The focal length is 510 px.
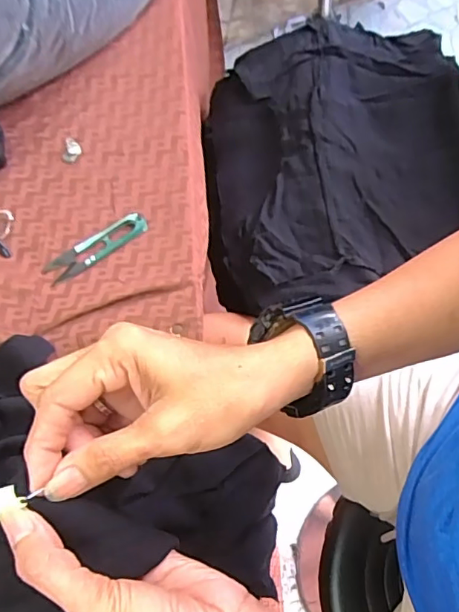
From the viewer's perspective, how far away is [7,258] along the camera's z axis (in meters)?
0.53

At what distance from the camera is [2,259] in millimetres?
530

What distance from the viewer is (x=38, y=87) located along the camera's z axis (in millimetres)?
612

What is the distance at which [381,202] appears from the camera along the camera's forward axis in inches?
24.00

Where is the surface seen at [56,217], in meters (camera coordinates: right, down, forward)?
(-0.156, -0.069, 0.549)

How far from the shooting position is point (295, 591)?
2.938ft

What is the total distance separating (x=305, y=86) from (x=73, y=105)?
0.27m

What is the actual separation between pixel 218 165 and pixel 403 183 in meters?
0.23

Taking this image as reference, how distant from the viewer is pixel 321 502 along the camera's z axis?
979mm

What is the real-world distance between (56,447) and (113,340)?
58mm

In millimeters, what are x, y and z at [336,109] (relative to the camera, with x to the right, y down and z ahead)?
(135, -217, 663)

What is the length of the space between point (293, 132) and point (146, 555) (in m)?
0.54

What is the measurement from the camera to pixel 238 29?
1525 millimetres

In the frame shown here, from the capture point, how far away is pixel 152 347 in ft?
0.84

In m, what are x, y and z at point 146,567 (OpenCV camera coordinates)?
(-0.042, 0.136, 0.246)

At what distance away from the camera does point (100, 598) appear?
0.21 m
